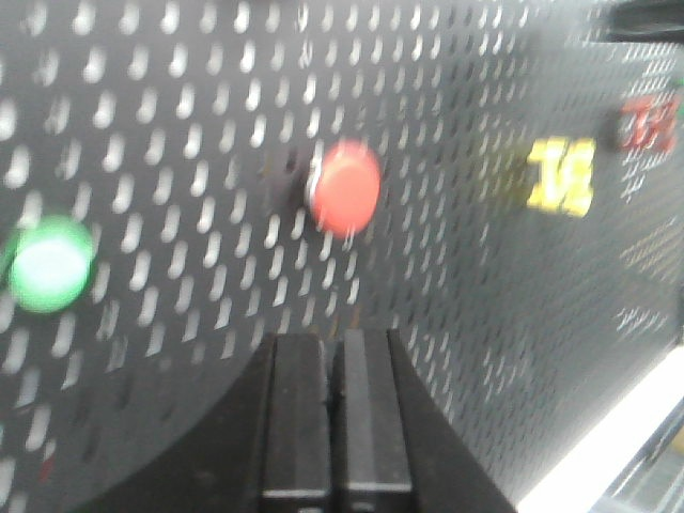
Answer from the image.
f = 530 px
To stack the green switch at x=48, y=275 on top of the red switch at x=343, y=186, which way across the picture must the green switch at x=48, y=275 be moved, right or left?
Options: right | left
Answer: right
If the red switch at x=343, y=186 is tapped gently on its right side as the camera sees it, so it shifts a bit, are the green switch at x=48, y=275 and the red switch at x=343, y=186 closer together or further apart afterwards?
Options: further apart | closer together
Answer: closer together
